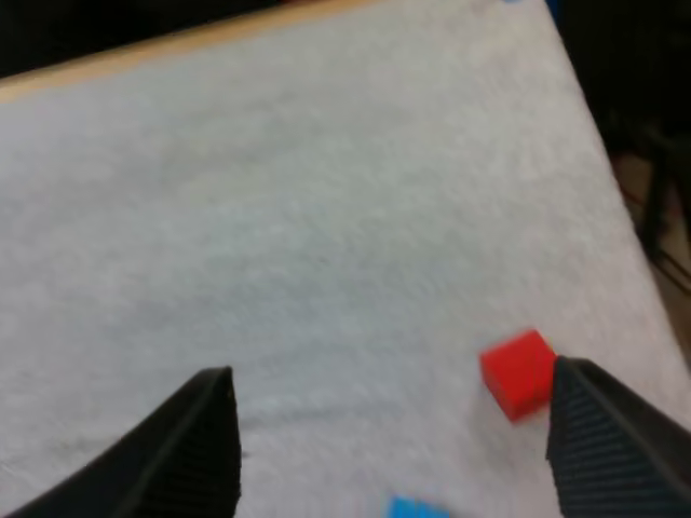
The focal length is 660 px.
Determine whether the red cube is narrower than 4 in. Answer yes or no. yes
